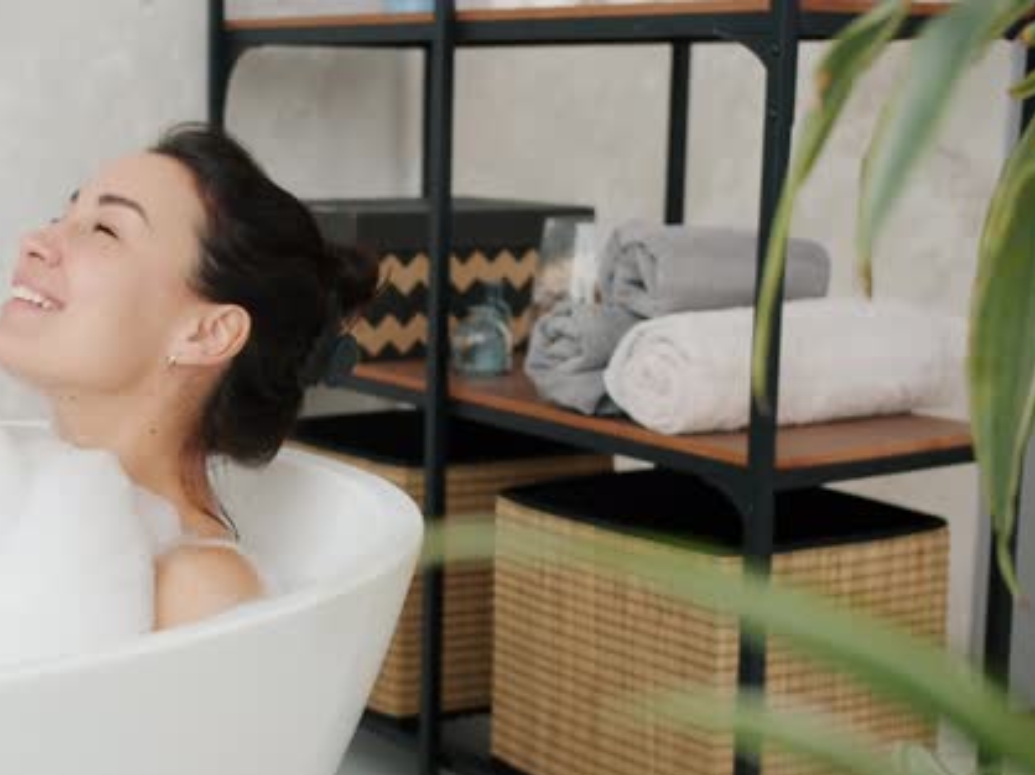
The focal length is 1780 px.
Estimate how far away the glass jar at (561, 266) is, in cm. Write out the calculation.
Edges: (551, 216), (541, 313)
True size ≈ 13.1 cm
Size in the image = √((551 - 541)² + (313 - 216)²) = 98 px
Distance from the camera = focal length · true size / size in the image = 1780 · 13.1 / 98 = 237.9 cm
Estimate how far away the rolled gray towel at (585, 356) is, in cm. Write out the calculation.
Edges: (595, 302), (570, 410)
True size ≈ 13.6 cm
Size in the image = √((595 - 570)² + (410 - 302)²) = 111 px
Distance from the camera = focal length · true size / size in the image = 1780 · 13.6 / 111 = 218.1 cm
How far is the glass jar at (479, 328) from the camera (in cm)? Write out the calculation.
Edges: (482, 282), (482, 376)
True size ≈ 13.1 cm
Size in the image = 376 - 282 = 94 px
Distance from the camera = focal length · true size / size in the image = 1780 · 13.1 / 94 = 248.1 cm
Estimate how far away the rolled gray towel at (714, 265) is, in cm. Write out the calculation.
Edges: (600, 268), (830, 280)
True size ≈ 28.2 cm
Size in the image = √((830 - 600)² + (280 - 268)²) = 230 px
Distance from the camera = focal length · true size / size in the image = 1780 · 28.2 / 230 = 218.2 cm
